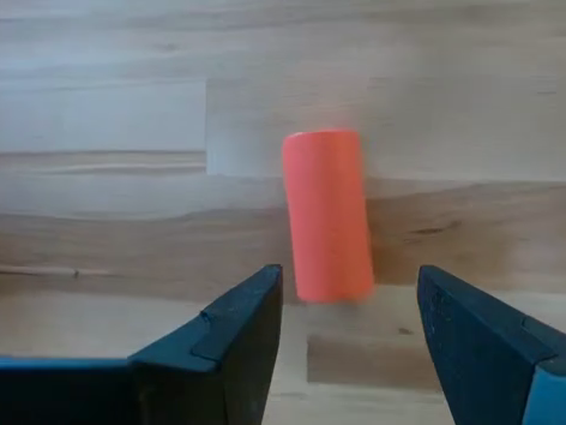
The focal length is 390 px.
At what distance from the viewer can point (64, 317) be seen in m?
0.196

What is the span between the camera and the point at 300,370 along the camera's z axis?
16.9 centimetres

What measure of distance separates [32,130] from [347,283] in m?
0.169

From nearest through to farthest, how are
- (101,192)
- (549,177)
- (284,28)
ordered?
(549,177), (284,28), (101,192)

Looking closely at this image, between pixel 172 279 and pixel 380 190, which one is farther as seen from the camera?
pixel 172 279

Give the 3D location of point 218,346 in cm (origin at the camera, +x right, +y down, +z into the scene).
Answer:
(-1.0, 2.2, 6.3)

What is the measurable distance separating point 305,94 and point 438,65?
56 mm

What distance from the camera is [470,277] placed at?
15.1 centimetres

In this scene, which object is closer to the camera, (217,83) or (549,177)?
(549,177)

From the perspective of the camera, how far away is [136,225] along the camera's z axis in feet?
0.612

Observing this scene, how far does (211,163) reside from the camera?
17.7cm

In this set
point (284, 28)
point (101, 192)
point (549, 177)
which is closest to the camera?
point (549, 177)

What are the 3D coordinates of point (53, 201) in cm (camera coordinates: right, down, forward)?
(-10.9, -0.5, 19.7)

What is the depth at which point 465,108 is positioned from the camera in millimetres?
151

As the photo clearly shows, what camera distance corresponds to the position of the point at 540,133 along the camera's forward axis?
5.68 inches

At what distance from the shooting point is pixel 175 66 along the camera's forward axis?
0.181 metres

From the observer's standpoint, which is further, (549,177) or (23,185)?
(23,185)

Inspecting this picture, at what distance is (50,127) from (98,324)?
0.317ft

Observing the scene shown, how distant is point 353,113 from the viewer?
162 mm

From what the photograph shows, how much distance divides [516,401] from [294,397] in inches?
4.88

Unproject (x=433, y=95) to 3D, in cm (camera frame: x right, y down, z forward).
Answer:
(6.2, -4.8, 15.4)

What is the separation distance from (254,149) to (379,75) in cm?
6.2

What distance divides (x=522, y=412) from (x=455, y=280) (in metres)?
0.037
